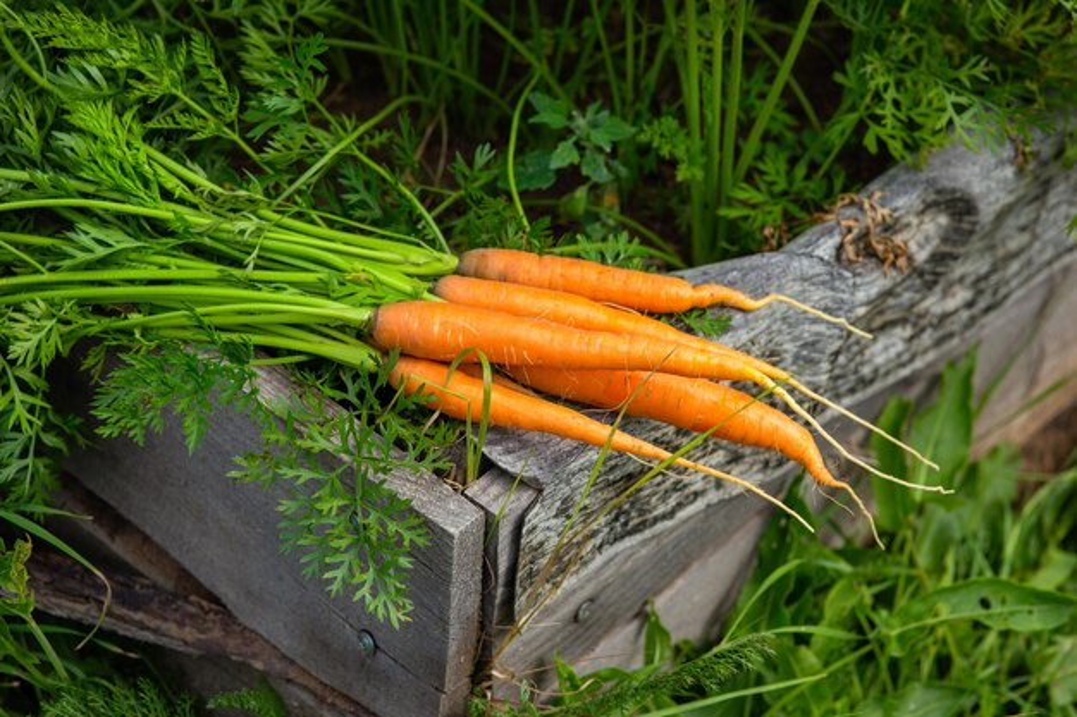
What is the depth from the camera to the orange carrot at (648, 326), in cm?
84.5
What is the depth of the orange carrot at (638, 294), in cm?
86.6
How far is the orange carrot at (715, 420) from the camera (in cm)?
83.9
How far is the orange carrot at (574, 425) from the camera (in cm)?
81.4
